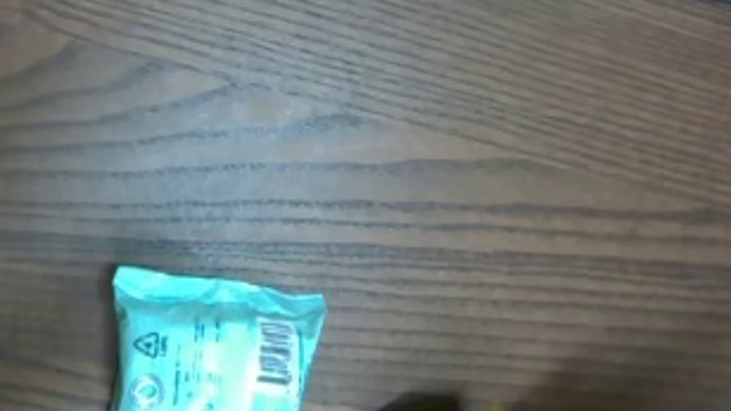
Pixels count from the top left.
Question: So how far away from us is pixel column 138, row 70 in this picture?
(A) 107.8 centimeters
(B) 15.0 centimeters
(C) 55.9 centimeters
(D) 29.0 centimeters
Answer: D

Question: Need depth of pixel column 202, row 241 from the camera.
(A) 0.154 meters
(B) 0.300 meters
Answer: B

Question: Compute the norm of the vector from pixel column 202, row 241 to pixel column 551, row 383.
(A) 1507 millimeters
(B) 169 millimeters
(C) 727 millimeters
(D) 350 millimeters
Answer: B

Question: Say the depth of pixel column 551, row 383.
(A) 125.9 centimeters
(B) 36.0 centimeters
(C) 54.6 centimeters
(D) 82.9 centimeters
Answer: B

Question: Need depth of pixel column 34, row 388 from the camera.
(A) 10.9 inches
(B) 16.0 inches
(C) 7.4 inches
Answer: A

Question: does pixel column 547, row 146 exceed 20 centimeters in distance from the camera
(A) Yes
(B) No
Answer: A

